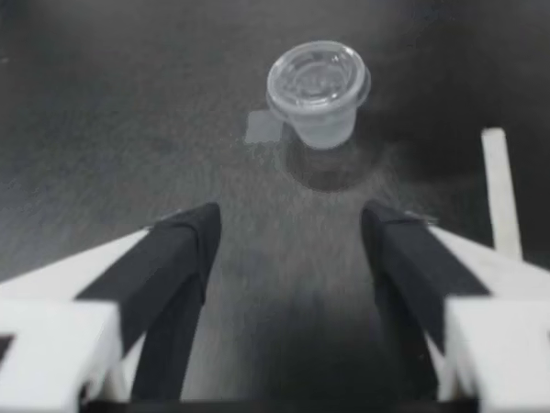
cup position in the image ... (318, 91)
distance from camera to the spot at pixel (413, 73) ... 29.2 cm
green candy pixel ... no green candy in this image
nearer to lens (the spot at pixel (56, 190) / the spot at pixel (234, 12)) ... the spot at pixel (56, 190)
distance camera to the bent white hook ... not found
